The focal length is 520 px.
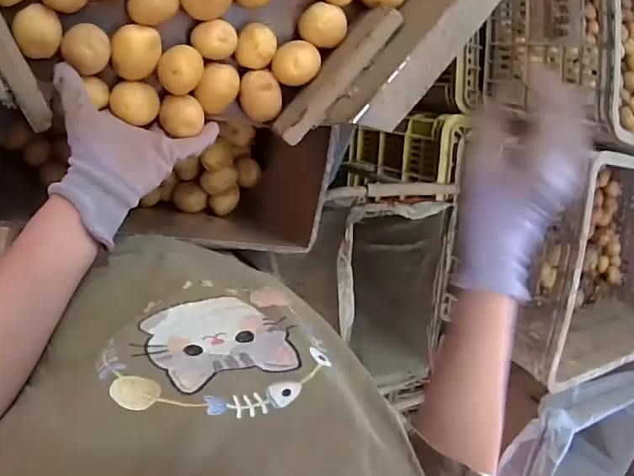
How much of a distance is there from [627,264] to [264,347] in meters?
1.13

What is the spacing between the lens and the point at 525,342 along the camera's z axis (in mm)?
776

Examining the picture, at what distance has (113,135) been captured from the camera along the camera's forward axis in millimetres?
391

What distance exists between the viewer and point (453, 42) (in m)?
0.43

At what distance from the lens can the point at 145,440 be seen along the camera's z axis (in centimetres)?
22.1

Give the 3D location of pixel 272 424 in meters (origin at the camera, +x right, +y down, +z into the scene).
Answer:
(-0.019, 0.091, 0.244)

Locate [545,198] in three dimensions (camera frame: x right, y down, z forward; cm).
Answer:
(17.3, -3.1, 36.4)

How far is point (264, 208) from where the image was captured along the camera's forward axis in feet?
2.42

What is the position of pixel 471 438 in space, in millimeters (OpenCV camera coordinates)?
(130, 152, 382)

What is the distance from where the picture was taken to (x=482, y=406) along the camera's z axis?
383 millimetres

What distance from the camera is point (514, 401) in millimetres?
863

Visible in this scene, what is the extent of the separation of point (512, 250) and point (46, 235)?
34.0cm

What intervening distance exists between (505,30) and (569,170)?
24.35 inches

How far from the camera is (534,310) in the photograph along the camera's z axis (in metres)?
0.78

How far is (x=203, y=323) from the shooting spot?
12.34 inches
